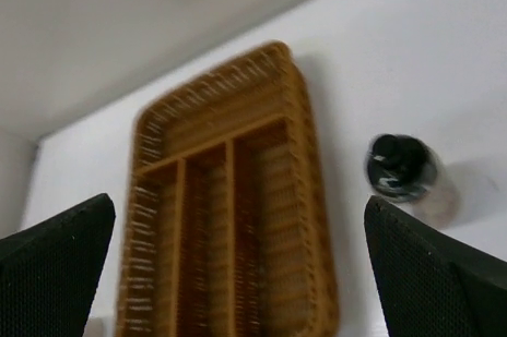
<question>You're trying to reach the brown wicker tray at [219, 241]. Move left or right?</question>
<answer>Left.</answer>
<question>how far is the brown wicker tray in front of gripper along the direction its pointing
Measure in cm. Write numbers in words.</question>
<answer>Nineteen centimetres.</answer>
